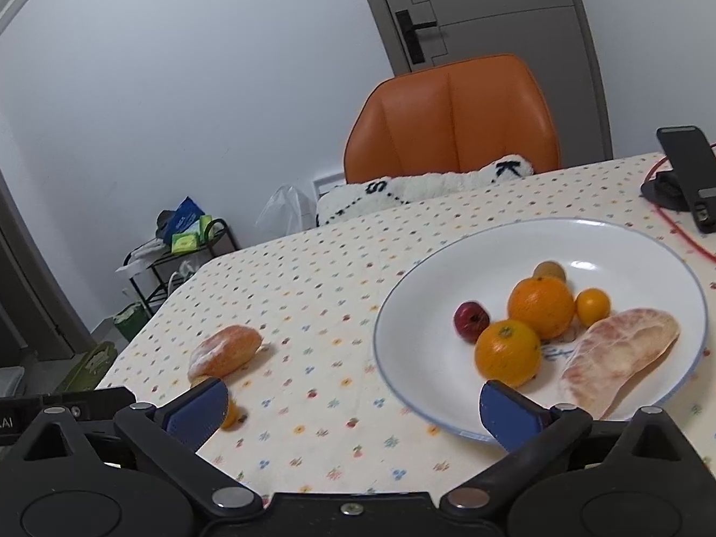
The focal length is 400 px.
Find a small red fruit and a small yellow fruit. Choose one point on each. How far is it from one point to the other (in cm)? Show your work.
Small red fruit: at (471, 319), depth ≈ 25.0 cm
Small yellow fruit: at (593, 305), depth ≈ 21.5 cm
Gap across the image ≈ 7.2 cm
Depth gap = 25.0 - 21.5 = 3.5 cm
Straight-line distance = √(gap across the image² + depth gap²) = √(7.2² + 3.5²) = 8.0 cm
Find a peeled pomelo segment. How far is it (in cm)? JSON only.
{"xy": [617, 356], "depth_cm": 17.7}
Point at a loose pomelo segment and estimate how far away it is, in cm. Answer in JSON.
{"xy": [225, 351], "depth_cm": 31.5}
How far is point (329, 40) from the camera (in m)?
1.464
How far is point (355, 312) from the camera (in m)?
0.352
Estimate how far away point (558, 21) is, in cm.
124.0
